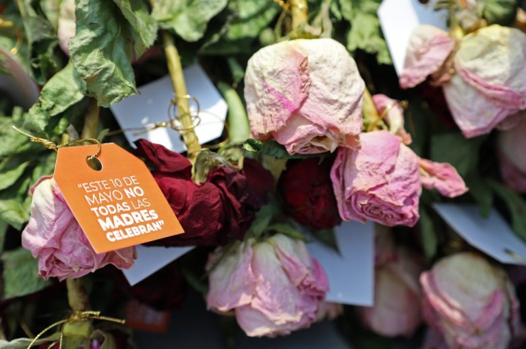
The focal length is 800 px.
camera proximity the red dried rose at x=207, y=198 vs the white card at x=161, y=103 ... red dried rose
3D dist the red dried rose at x=207, y=198 to the orange tag at x=114, y=198 (millimeters) ... 34
the point at x=61, y=257 depth (from camera) (millimeters) ... 280
lens-to-pink dried rose at x=387, y=180 distance (millimeters) ... 305
